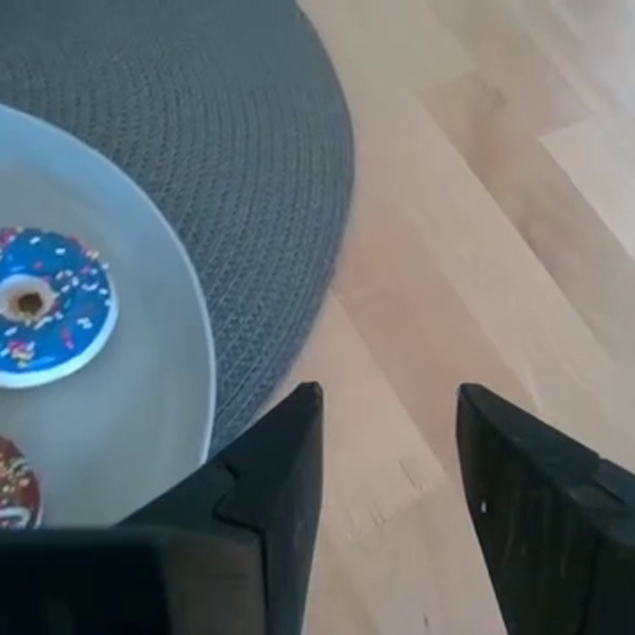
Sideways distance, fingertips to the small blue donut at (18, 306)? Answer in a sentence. The side-to-side move that centers the gripper on the small blue donut at (18, 306) is 10.7 cm left.
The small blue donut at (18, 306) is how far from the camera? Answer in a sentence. The image puts the small blue donut at (18, 306) at a depth of 16.8 cm.
